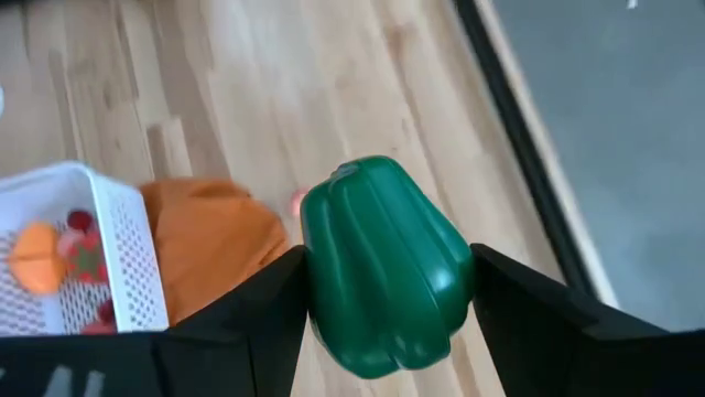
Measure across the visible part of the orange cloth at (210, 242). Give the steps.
Physical span ≈ 14.3 cm
Endpoints: (157, 254), (282, 227)
Span in the image = √((282 − 157)² + (254 − 227)²) = 128 px
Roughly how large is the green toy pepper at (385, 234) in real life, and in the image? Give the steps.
Physical span ≈ 5.4 cm
Endpoints: (378, 157), (399, 367)
Span in the image = √((399 − 378)² + (367 − 157)²) = 211 px
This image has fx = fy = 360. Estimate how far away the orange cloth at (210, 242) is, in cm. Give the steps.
Distance from the camera = focal length × physical span ÷ span in the image = 360 × 14.3 ÷ 128 = 40.2 cm
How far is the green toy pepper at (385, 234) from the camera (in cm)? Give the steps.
Distance from the camera = focal length × physical span ÷ span in the image = 360 × 5.4 ÷ 211 = 9.2 cm
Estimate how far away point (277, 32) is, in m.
0.45
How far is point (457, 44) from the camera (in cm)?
43.9
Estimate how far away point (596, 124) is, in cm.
98.6
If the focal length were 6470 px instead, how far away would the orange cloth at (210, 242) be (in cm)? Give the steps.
Distance from the camera = focal length × physical span ÷ span in the image = 6470 × 14.3 ÷ 128 = 722.8 cm
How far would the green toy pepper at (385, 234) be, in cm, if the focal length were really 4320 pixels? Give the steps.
Distance from the camera = focal length × physical span ÷ span in the image = 4320 × 5.4 ÷ 211 = 110.6 cm
